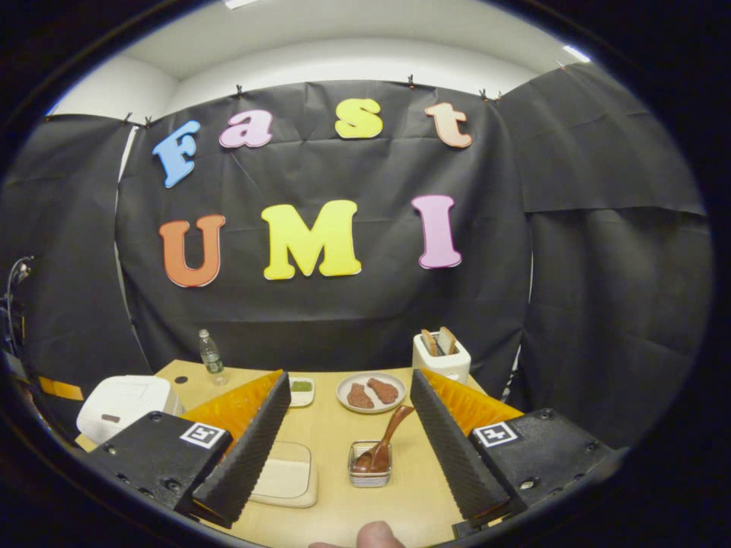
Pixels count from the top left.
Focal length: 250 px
Prompt: How far off is the spot at (186,268) from whoever took this picture? (in millimeters)
Response: about 803 millimetres

Prompt: how far away is the spot at (193,354) from the camera in this shot
(in millimeters)
Response: about 816 millimetres

Prompt: depth of the spot at (518,208)
(in millimeters)
Response: about 939 millimetres

Prompt: Camera distance of the spot at (319,316)? (in millimeters)
Response: about 875 millimetres

